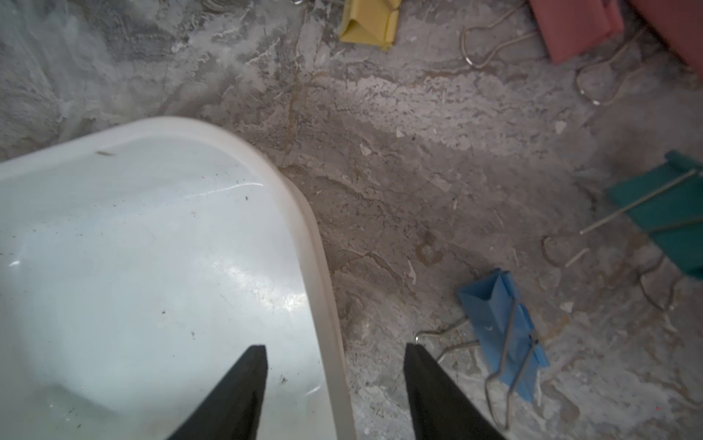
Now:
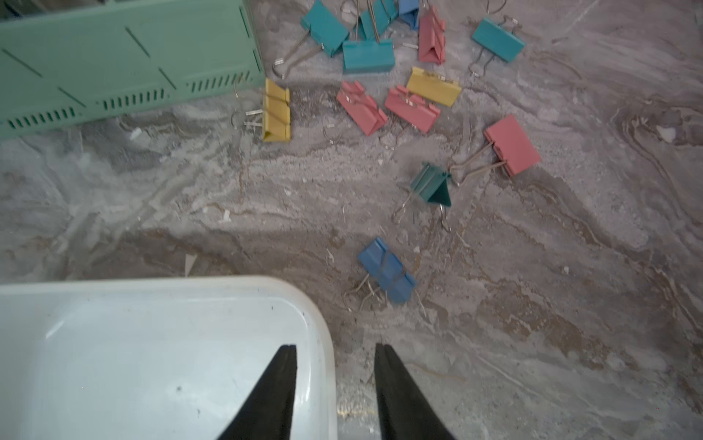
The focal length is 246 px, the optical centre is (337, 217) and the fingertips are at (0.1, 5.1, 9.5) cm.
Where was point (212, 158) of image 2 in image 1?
[250, 60]
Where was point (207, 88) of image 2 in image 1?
out of view
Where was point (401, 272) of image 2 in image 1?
[526, 339]
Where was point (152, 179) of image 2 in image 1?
[161, 81]
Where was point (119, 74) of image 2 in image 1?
out of view
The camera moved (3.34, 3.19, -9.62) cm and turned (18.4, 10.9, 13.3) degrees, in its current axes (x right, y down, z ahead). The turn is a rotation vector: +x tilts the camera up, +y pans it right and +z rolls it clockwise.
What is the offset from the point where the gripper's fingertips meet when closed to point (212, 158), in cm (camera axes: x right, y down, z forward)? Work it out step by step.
Match in image 1: (250, 60)
Lens distortion: small
Without the rotation = (250, 60) rotated by (-18.4, -10.9, -13.3) degrees = (183, 173)
Disparity in x = 183 - 212 = -29 px
Pixels from centre = 183 - 337 = -154 px
Depth = (focal length · move right - pixels from centre · move ahead) / disparity = (246 · 3.34 - (-154) · (-9.62)) / (-29) = (821.64 - 1481.48) / (-29) = -659.84 / (-29) = 22.8 cm
Right of the camera ≈ -11.6 cm
Down from the camera ≈ -5.0 cm
Offset = (right, down, depth) - fingertips = (-11.6, -5.0, 22.8) - (0.1, 5.1, 9.5) = (-11.7, -10.1, 13.3) cm
If I closed now, would that point be between the fingertips? no
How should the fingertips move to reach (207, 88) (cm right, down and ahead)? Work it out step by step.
Match in image 1: out of view, so can't triangulate
Estimated depth ≈ 23.9 cm
Right of the camera ≈ -12.7 cm
Down from the camera ≈ -11.6 cm
Offset = (right, down, depth) - fingertips = (-12.7, -11.6, 23.9) - (0.1, 5.1, 9.5) = (-12.8, -16.7, 14.4) cm
If I closed now, would that point be between the fingertips? no
